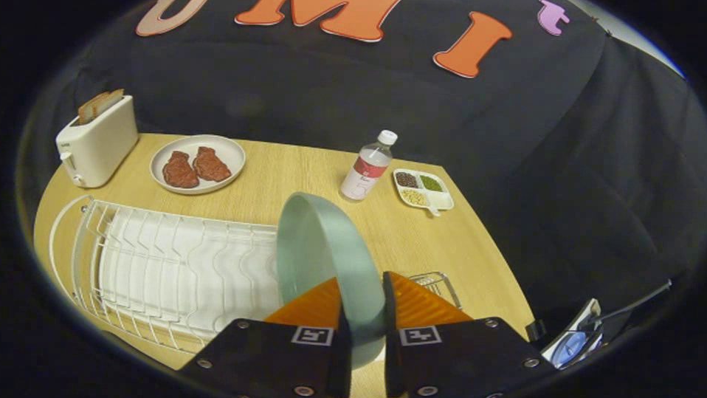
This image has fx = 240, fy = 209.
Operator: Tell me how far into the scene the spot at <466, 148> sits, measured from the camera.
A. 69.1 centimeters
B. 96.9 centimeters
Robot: A
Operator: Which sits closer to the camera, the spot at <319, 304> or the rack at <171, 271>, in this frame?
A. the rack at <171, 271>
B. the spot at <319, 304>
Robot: B
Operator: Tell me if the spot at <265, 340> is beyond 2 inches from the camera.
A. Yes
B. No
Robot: A
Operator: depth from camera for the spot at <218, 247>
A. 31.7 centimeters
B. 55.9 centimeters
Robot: A
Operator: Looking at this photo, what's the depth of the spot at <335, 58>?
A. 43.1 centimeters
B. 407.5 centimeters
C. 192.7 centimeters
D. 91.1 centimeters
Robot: A
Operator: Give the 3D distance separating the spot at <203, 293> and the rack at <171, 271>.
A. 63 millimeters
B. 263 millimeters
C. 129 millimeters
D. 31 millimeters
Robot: A
